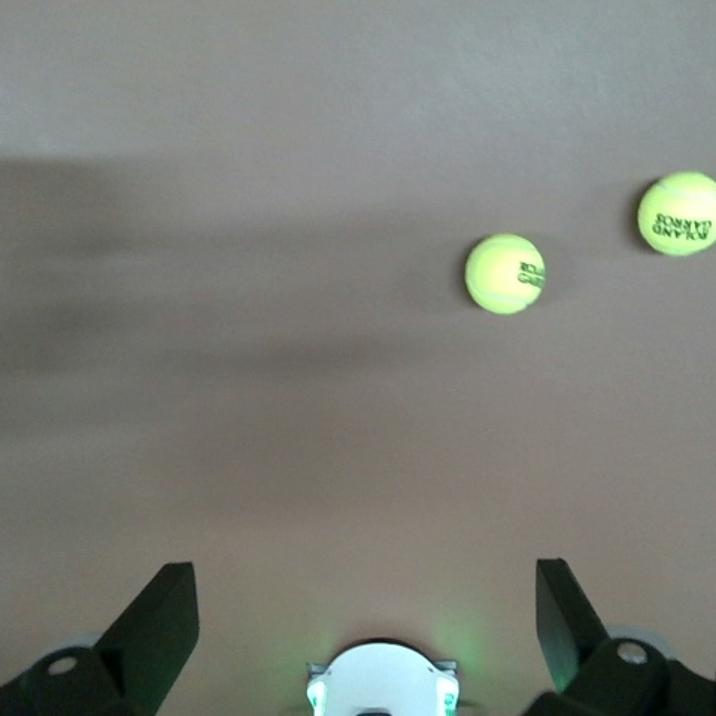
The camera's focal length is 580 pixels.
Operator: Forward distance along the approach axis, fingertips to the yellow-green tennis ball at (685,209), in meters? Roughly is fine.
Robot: Roughly 0.32 meters ahead of the tips.
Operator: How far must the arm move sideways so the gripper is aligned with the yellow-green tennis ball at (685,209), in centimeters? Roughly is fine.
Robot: 24 centimeters to the right, roughly.
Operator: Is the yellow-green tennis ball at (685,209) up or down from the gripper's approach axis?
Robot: Move up.
